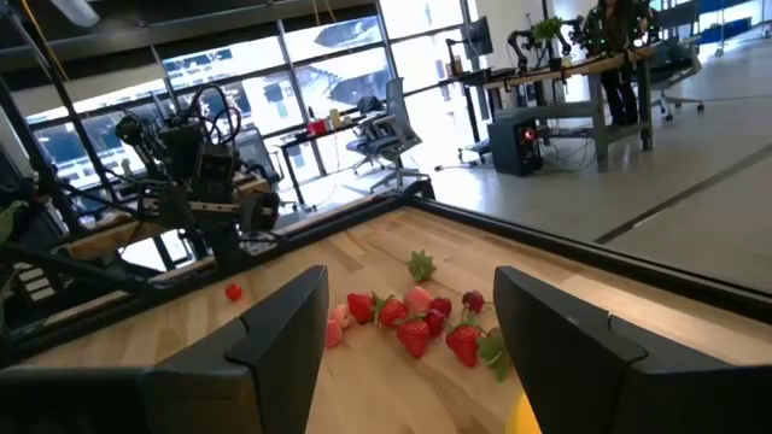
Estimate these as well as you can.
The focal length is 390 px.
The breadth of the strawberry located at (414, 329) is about 0.030 metres.
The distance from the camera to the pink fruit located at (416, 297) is 0.436 metres.
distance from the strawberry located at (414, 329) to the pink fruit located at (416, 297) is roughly 0.064 metres
